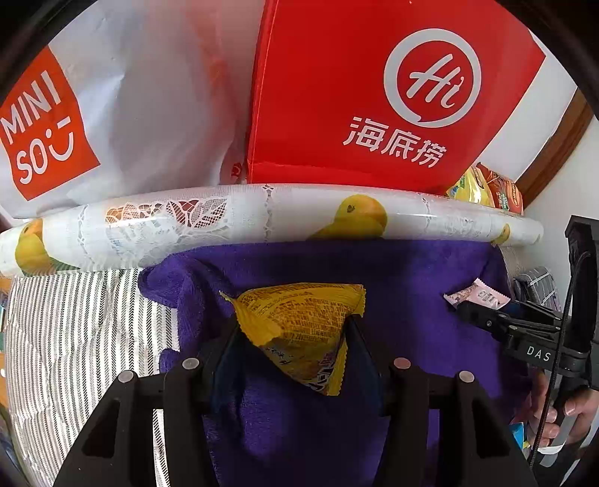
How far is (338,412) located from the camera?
13.1 centimetres

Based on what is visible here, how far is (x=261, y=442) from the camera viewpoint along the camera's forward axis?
4.34 inches

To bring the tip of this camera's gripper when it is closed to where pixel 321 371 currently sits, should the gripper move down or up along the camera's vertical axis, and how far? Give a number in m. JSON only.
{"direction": "down", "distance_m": 0.019}

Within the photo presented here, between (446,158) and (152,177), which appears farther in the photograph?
(446,158)

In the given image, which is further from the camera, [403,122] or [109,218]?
[403,122]

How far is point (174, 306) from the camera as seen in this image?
0.130 meters

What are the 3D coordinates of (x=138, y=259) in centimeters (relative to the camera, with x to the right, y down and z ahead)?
(-10.1, 0.0, 12.3)

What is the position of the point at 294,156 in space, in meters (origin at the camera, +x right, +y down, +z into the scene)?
(-0.001, -0.077, 0.158)

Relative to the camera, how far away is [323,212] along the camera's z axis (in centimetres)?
13.4

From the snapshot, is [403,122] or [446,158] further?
[446,158]

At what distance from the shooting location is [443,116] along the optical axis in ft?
0.402

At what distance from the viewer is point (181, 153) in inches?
4.92

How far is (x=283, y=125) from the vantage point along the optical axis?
0.132 metres

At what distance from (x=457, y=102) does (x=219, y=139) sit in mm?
185

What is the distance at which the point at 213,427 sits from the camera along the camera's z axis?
90 millimetres

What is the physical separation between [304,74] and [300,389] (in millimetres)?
192

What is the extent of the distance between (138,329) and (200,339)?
0.066m

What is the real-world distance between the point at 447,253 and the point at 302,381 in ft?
0.606

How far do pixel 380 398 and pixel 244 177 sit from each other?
21.0 cm

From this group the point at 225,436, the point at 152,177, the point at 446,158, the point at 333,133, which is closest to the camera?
the point at 225,436

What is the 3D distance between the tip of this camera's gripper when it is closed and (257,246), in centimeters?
5.0

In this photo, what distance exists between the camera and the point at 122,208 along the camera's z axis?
10.4 centimetres

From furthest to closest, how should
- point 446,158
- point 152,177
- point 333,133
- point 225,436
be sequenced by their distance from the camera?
1. point 446,158
2. point 333,133
3. point 152,177
4. point 225,436

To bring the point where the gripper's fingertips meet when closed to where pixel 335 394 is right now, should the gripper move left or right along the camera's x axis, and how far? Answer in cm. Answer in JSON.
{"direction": "right", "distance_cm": 2.5}

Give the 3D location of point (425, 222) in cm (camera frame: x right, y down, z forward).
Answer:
(10.3, -3.0, 16.1)

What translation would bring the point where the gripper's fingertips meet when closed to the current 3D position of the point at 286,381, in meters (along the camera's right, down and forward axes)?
(-0.006, 0.043, 0.003)
